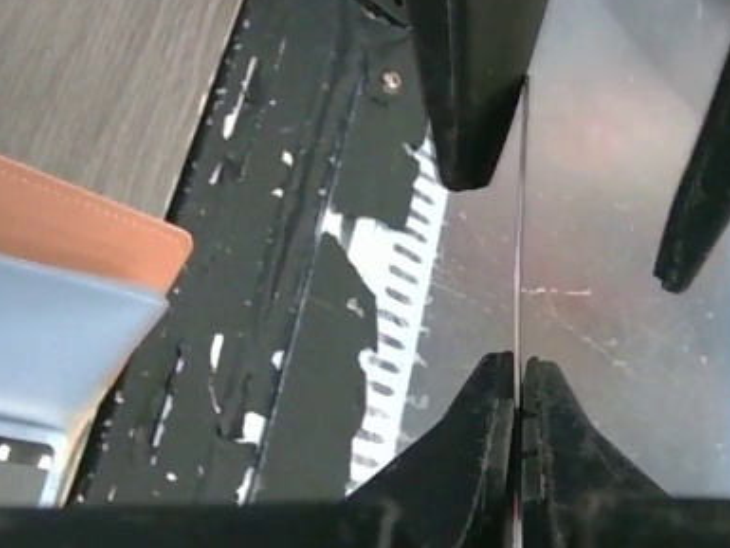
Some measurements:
Which one's nearer, the spot at (393, 201) or the spot at (219, 457)? Format: JSON Answer: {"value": "spot at (219, 457)"}
What depth would a depth sensor at the camera report for the spot at (603, 473) in cm? Format: JSON Answer: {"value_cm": 8.4}
Need depth of the spot at (283, 177) from the camera. Report lengths in cm. Format: JSON Answer: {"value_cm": 36.4}
From the spot at (603, 473), how far is the spot at (435, 349) in cm? Format: JSON Answer: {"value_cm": 32.0}
Estimate depth: the spot at (708, 228). Report lengths in cm. Format: JSON Answer: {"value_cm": 10.5}
